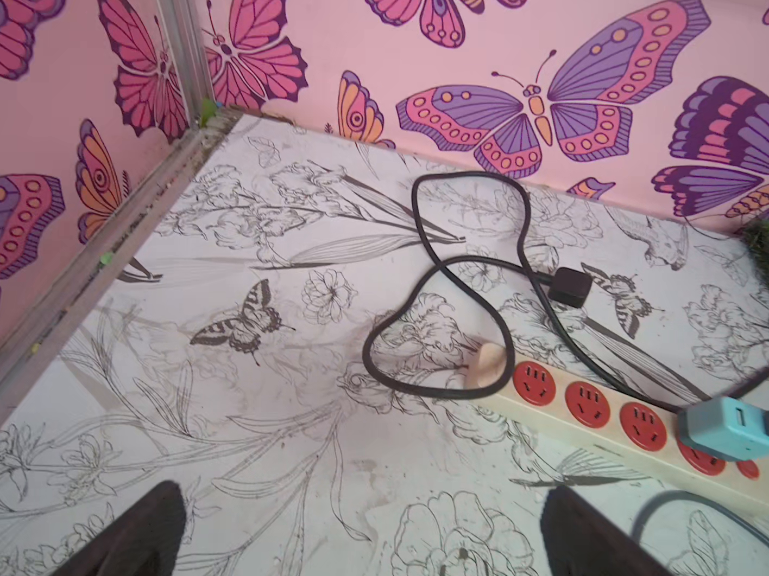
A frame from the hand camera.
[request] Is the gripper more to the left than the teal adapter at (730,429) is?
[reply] yep
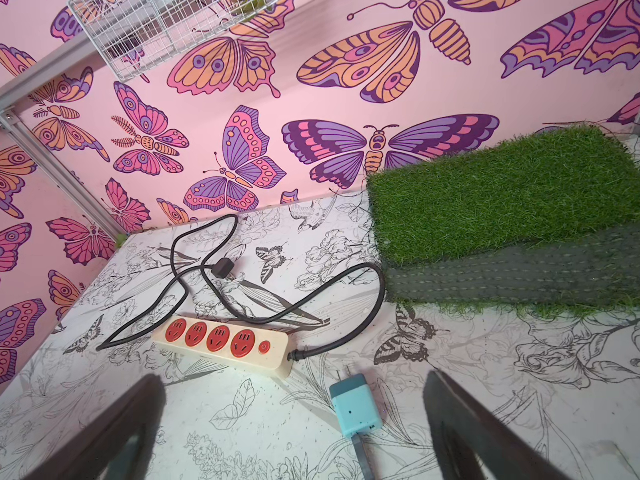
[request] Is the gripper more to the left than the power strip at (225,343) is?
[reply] nope
